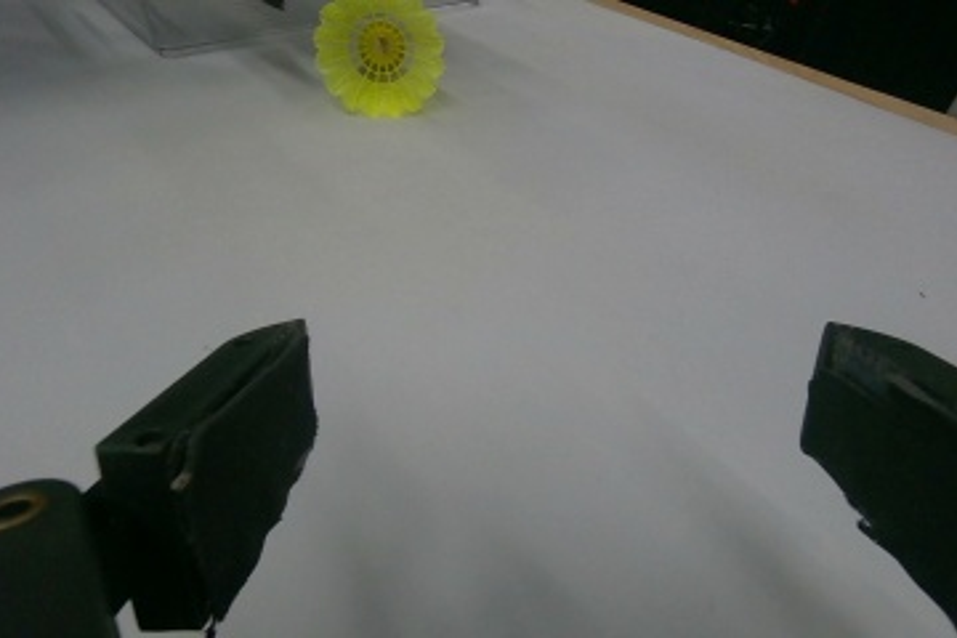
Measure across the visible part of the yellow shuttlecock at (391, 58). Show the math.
Real size ~ 6.3 cm
Opposite edges: (317, 58), (442, 58)
Size in pixels = 442 - 317 = 125 px
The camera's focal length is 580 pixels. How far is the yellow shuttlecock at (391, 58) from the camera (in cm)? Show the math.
Distance from the camera = focal length * real size / size in pixels = 580 * 6.3 / 125 = 29.2 cm
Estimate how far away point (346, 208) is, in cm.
24.2
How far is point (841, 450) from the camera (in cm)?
8.4
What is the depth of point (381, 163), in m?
0.270
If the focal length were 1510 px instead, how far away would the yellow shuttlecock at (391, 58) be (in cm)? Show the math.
Distance from the camera = focal length * real size / size in pixels = 1510 * 6.3 / 125 = 76.1 cm
